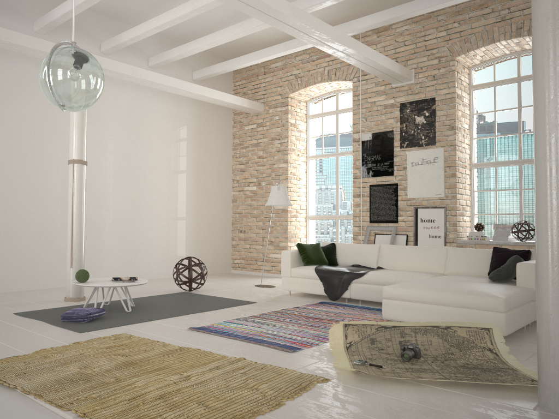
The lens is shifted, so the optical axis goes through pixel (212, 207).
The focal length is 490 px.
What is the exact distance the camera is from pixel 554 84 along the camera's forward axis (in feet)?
9.04

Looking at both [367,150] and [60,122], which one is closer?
[60,122]

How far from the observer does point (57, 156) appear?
8008 mm

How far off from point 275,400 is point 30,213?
589 centimetres

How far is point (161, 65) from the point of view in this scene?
30.6 ft

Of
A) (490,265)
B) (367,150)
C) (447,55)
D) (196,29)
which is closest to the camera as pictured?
(490,265)

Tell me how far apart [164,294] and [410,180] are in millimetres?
4459

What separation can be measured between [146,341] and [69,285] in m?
2.64

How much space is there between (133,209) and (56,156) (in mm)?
1759

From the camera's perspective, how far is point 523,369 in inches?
140

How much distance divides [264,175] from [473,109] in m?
4.04

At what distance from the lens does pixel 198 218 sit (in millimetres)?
10235

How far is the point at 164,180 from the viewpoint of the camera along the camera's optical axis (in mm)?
9595

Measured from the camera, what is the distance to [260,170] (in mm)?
10412

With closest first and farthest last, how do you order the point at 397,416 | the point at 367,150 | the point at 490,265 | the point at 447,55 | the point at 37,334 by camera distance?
the point at 397,416
the point at 37,334
the point at 490,265
the point at 447,55
the point at 367,150

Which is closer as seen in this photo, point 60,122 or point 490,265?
point 490,265

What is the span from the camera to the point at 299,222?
1015cm

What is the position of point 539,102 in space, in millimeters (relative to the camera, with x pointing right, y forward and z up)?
(1896, 2820, 604)

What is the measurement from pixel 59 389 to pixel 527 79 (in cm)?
804

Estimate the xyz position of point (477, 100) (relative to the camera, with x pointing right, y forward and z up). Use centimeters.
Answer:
(441, 808, 177)

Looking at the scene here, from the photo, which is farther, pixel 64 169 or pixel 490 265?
pixel 64 169

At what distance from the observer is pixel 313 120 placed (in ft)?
33.9

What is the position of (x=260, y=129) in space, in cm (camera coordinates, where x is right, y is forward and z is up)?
(104, 1046, 168)
